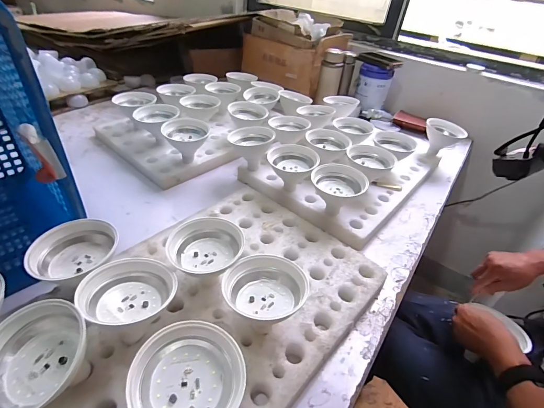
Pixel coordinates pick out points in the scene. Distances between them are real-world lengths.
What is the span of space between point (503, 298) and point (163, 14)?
2144mm

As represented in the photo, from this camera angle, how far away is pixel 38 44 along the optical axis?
141.3 centimetres

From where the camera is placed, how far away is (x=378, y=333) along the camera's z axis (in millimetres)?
497

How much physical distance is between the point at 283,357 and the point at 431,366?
32.3cm

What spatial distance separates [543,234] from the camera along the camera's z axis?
0.981m

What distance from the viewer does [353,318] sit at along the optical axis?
1.576 ft

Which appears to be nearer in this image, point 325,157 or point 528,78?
point 325,157

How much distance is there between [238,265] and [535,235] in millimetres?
1103

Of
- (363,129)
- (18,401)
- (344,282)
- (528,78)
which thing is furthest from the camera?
(528,78)

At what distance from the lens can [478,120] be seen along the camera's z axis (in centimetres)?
113.5

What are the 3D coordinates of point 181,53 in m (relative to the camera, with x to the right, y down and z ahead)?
(-0.401, -0.664, 1.358)

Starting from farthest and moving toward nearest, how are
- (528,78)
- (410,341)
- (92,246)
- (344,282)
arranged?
(528,78) → (410,341) → (344,282) → (92,246)

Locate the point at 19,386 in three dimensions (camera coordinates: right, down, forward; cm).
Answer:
(-26.8, 19.3, 32.6)

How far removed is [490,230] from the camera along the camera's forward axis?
122.6 centimetres

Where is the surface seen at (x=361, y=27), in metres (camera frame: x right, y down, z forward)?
(0.362, -0.715, 1.248)

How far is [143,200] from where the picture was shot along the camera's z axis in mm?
711

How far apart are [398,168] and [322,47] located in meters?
0.543

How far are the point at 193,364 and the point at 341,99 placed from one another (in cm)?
88.9

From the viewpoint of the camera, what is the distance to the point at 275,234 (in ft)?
2.010

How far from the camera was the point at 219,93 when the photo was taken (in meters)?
1.001

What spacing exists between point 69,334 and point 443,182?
923mm

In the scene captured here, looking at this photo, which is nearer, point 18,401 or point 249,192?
point 18,401

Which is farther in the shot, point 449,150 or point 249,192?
point 449,150
